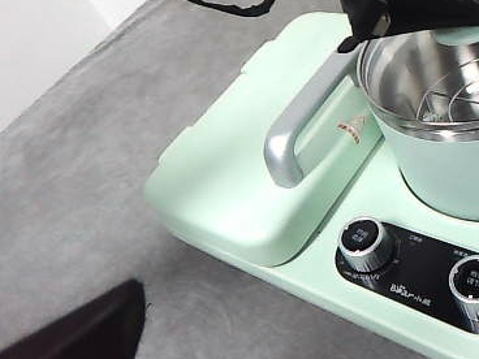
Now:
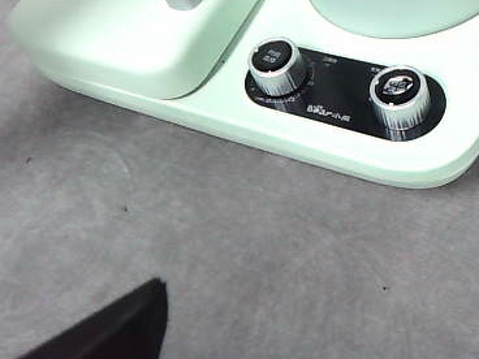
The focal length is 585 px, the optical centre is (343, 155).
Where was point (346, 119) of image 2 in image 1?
[427, 303]
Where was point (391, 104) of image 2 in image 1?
[469, 297]
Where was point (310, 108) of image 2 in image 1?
[393, 288]
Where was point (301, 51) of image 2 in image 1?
[388, 228]
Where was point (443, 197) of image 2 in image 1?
out of view
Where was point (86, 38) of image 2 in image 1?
[204, 207]
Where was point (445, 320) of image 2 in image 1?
out of view
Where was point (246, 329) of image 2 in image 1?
out of view
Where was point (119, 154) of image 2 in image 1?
[224, 306]
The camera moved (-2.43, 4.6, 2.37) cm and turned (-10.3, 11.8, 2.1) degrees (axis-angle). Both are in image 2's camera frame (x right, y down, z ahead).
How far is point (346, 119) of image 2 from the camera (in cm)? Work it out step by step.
Same point in image 1: (427, 303)
Lens distortion: small
Corrected for the turn = (427, 303) rotated by (10.3, -11.8, -2.1) degrees = (308, 193)
Disparity in y = 193 − 119 = 74 px
Pixels from centre = 193 − 155 = 38 px
Depth = (focal length × move down − pixels from centre × move ahead) / disparity = (585 × 4.6 − 38 × 2.37) / 74 = (2691 − 90.06) / 74 = 2600.94 / 74 = 35.1 cm
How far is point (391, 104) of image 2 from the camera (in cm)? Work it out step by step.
Same point in image 1: (469, 297)
Lens distortion: small
Corrected for the turn = (469, 297) rotated by (10.3, -11.8, -2.1) degrees = (348, 185)
Disparity in y = 185 − 104 = 81 px
Pixels from centre = 185 − 155 = 30 px
Depth = (focal length × move down − pixels from centre × move ahead) / disparity = (585 × 4.6 − 30 × 2.37) / 81 = (2691 − 71.1) / 81 = 2619.9 / 81 = 32.3 cm
